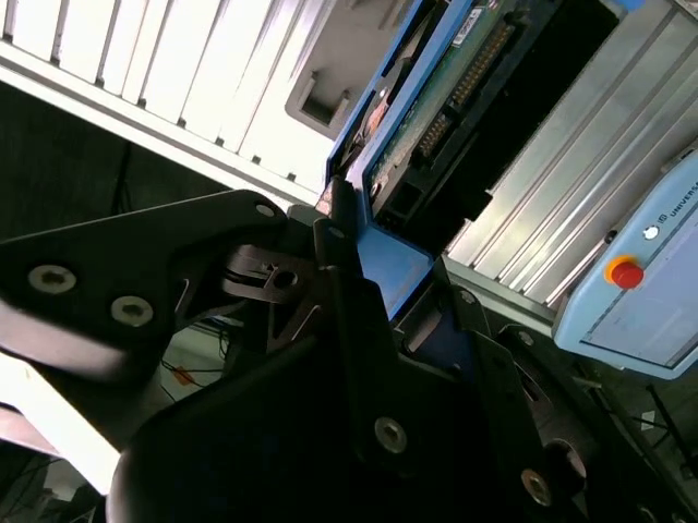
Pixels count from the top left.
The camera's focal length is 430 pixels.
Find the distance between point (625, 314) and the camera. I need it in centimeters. approximately 51.4 centimeters
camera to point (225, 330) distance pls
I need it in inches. approximately 54.6 inches
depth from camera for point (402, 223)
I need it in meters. approximately 0.137 meters
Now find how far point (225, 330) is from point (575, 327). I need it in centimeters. approximately 110.8 centimeters
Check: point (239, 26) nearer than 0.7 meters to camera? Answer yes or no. yes
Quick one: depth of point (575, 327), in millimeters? approximately 515 millimeters
